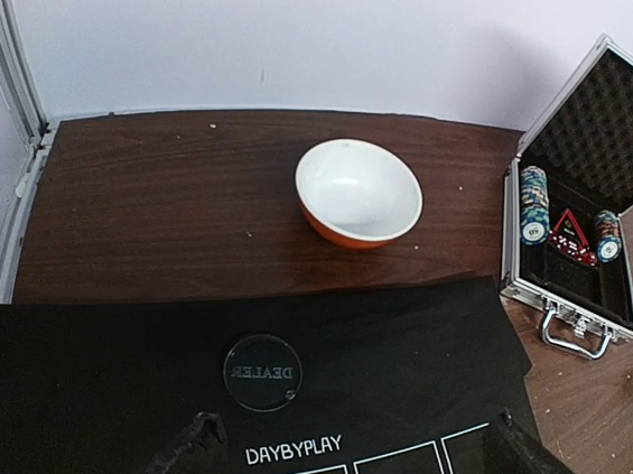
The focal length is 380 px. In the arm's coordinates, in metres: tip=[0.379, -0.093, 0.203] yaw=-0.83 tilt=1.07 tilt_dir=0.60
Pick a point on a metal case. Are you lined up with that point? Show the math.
Metal case: pixel (518, 285)
Going straight down, the gripper lands at: (291, 462)
Error right in the picture ≈ 0.212 m
Error up in the picture ≈ 0.167 m
Picture right, in the arm's axes = (cos(yaw), sin(yaw)) = (cos(-0.83), sin(-0.83)) = (0.675, -0.738)
Picture up, in the arm's axes = (-sin(yaw), cos(yaw)) = (0.738, 0.675)
Move = error right × picture right + error up × picture up = 0.212 × (0.675, -0.738) + 0.167 × (0.738, 0.675) = (0.266, -0.044) m
Goal = tip + move = (0.379, -0.093) + (0.266, -0.044) = (0.645, -0.137) m
Length of the move = √(0.266² + (-0.044)²) = 0.270 m
Lined up (within 0.02 m)? 0.270 ≥ 0.02, so no
